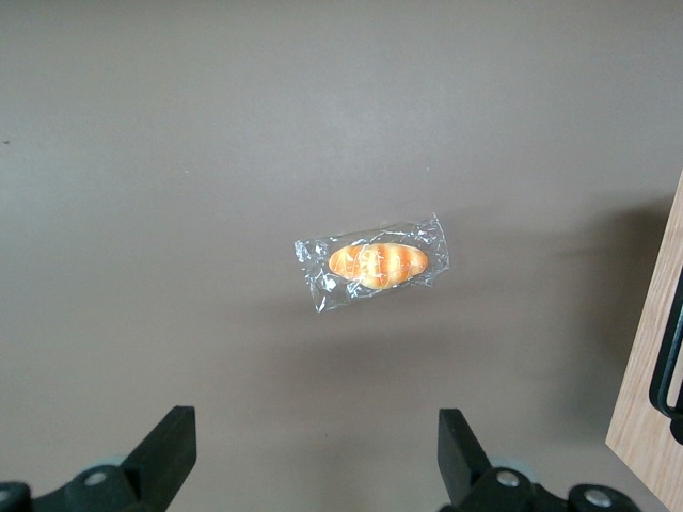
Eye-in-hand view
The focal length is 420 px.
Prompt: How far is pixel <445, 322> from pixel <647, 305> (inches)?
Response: 9.3in

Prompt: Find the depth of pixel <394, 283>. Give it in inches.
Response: 21.8in

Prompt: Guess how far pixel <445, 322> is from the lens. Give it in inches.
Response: 22.9in

